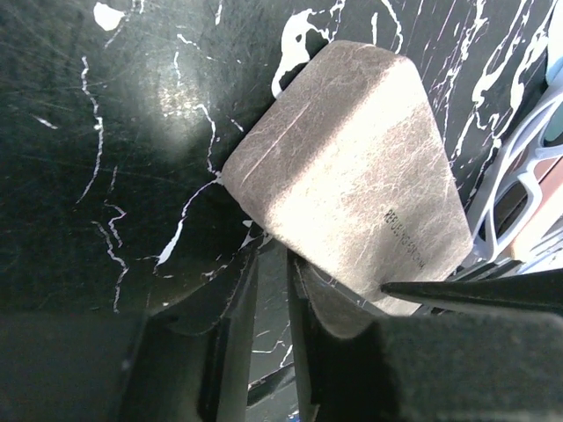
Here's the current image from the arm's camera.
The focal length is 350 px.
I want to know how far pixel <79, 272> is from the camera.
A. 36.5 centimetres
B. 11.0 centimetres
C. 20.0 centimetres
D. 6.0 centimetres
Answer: B.
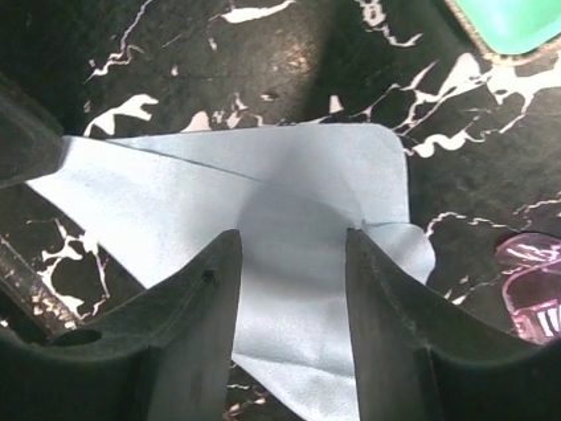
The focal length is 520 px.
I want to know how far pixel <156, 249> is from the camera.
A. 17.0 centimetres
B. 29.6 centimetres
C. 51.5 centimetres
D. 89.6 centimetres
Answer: A.
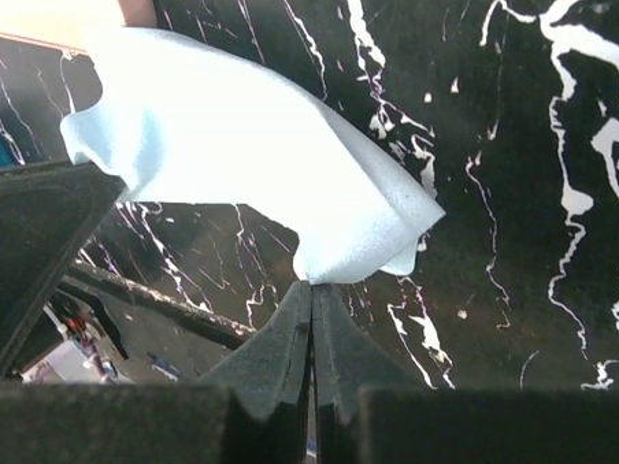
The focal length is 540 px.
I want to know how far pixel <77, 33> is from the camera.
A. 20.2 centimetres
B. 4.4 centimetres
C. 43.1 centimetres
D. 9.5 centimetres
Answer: A.
